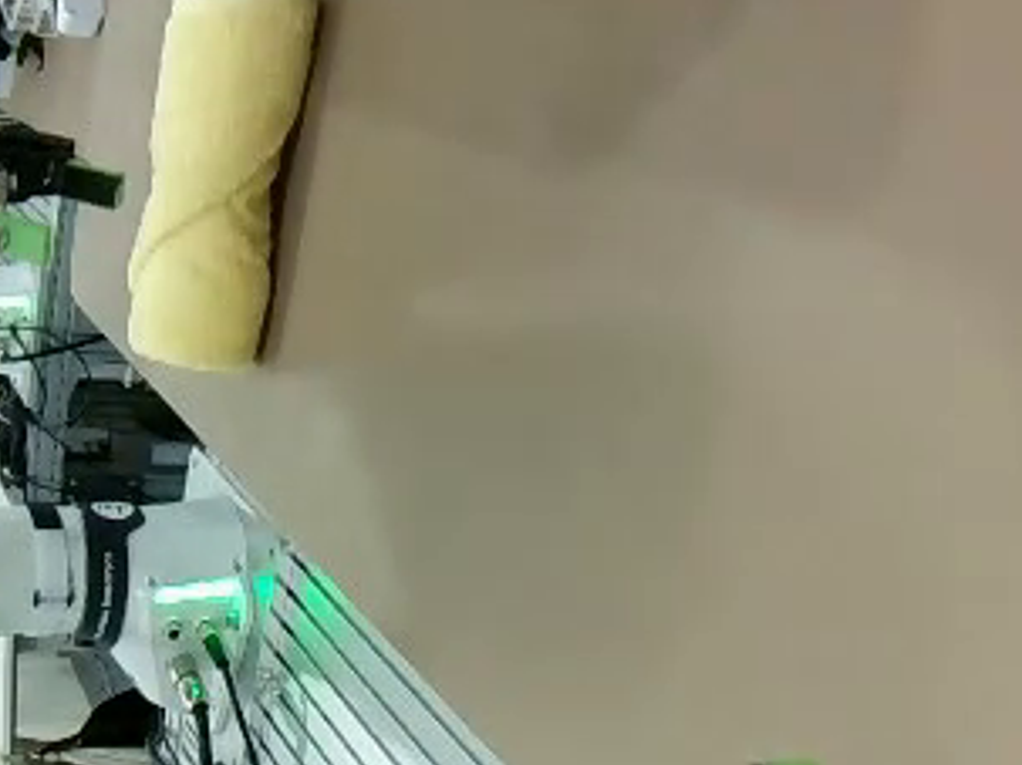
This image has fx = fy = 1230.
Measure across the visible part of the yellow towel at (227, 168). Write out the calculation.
Physical span: about 6.7 cm
Endpoints: (154, 156), (274, 176)
Apparent span = sqrt((274 - 154)^2 + (176 - 156)^2) = 122 px
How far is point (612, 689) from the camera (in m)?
0.413
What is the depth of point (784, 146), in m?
0.345
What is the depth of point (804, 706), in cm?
33.5
